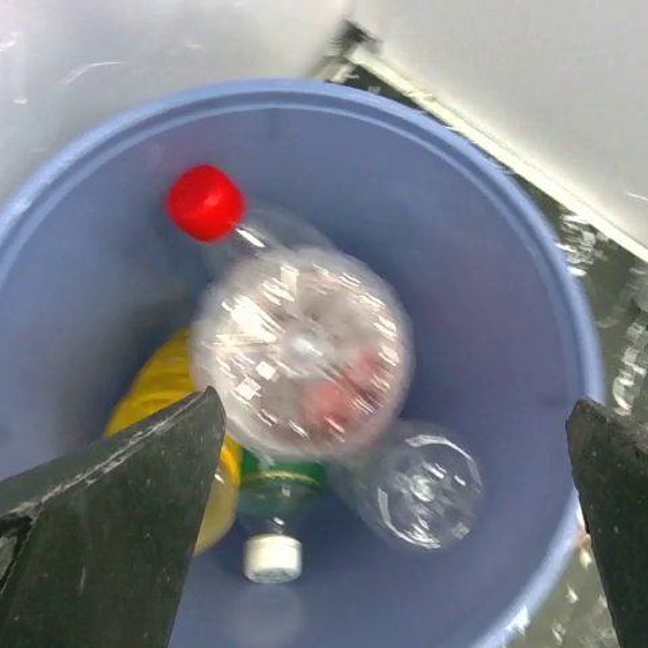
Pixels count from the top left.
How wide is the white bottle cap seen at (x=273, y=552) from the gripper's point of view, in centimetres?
3.2 centimeters.
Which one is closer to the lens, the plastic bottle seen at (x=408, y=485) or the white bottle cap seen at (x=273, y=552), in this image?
The plastic bottle.
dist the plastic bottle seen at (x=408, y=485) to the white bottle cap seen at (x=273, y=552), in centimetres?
10.1 centimeters.
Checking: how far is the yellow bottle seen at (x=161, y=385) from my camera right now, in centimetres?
30.2 centimeters.
